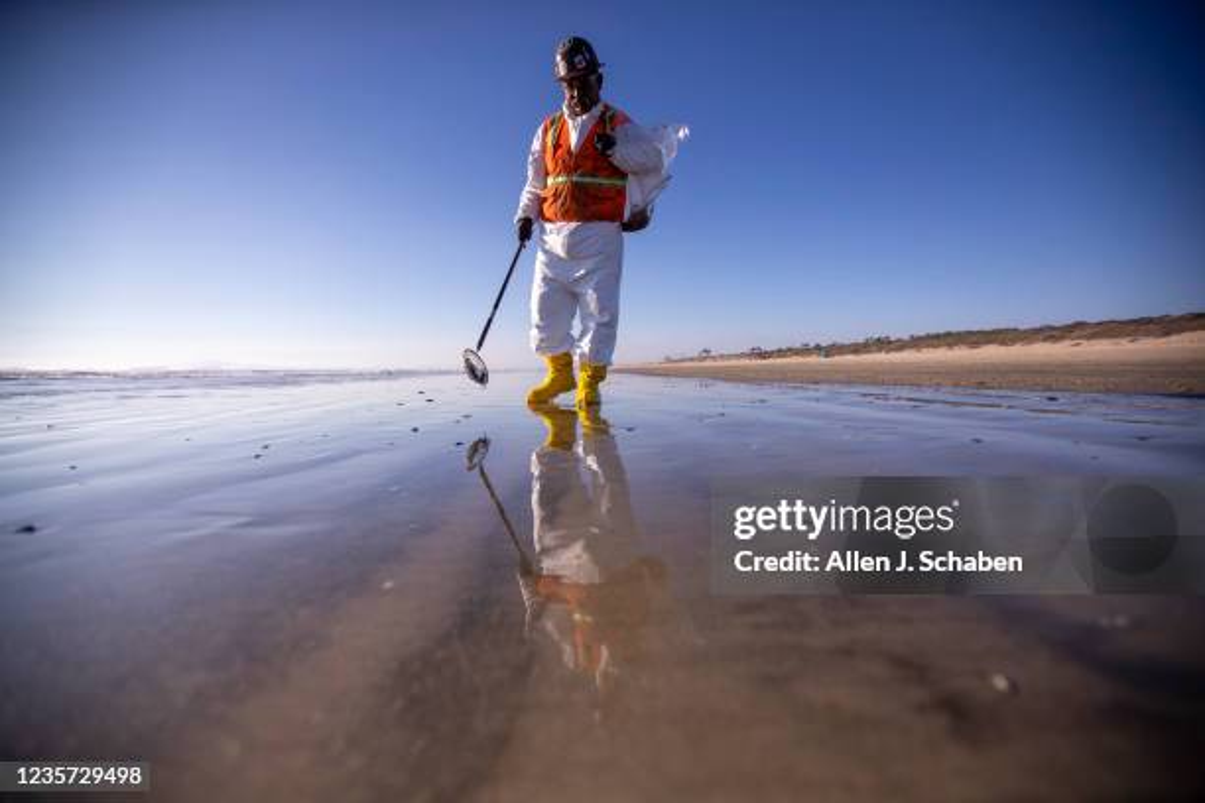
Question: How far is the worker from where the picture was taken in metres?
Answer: 3.00 m.

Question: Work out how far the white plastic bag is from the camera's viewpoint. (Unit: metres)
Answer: 3.08 m.

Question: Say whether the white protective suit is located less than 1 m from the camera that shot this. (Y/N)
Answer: N.

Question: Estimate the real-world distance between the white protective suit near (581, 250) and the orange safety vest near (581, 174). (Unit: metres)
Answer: 0.36 m.

